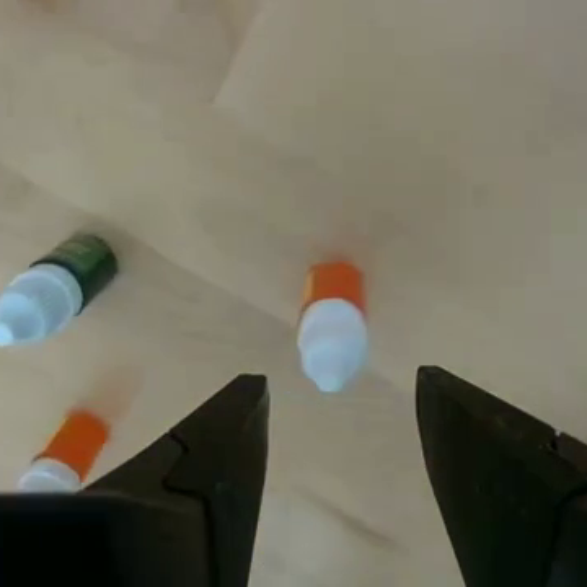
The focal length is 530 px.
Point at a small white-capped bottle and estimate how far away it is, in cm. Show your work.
Location: (49, 294)
Endpoints: (31, 268), (71, 319)
Span in pixels = √((71 − 31)² + (319 − 268)²) = 65 px
Physical span ≈ 1.7 cm
Distance = focal length × physical span ÷ span in pixels = 530 × 1.7 ÷ 65 = 13.9 cm
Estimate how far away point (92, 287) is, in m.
0.150
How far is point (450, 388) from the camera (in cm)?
9.1
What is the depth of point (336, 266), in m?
0.157
